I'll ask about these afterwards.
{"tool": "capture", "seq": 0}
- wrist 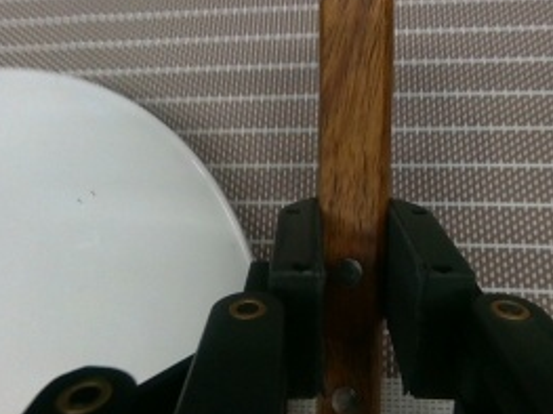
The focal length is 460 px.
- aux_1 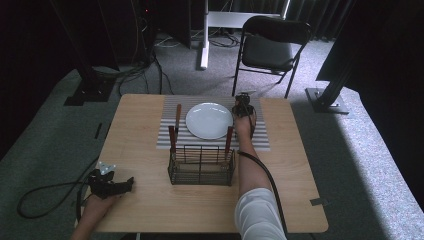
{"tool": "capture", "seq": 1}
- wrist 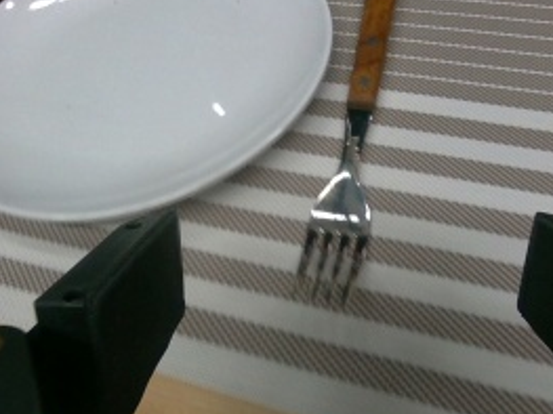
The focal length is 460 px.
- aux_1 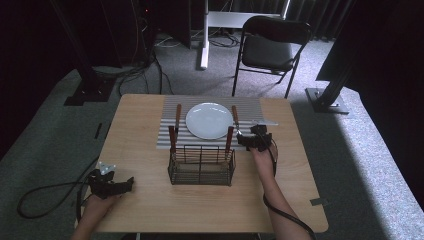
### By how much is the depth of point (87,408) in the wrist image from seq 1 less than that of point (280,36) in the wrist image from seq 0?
3.7 inches

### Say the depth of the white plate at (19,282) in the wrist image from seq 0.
around 5.7 inches

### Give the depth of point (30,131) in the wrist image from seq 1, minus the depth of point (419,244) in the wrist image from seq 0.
6.1 inches

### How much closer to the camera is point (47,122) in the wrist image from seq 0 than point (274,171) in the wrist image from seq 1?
1.9 inches

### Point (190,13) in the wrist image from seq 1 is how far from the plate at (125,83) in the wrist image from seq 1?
around 2.3 inches

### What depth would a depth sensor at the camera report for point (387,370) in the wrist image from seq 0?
around 4.5 inches

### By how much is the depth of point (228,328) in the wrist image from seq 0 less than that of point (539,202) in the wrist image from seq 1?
4.3 inches

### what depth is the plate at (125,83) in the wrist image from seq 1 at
around 9.6 inches

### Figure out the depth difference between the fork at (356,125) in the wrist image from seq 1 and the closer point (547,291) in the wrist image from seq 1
around 4.6 inches

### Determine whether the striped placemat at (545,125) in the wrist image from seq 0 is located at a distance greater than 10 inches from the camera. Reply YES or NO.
NO

